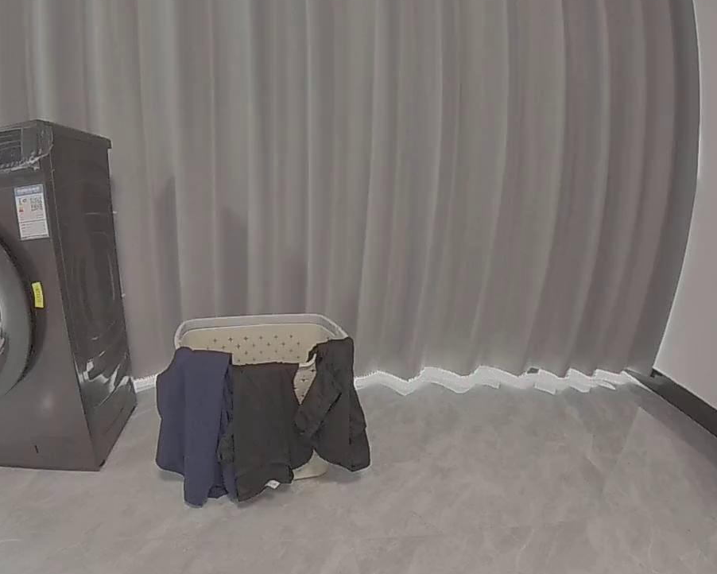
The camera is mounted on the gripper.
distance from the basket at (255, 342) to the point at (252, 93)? 2.5ft.
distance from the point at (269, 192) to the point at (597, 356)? 4.9ft.
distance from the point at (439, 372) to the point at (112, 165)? 4.6ft.
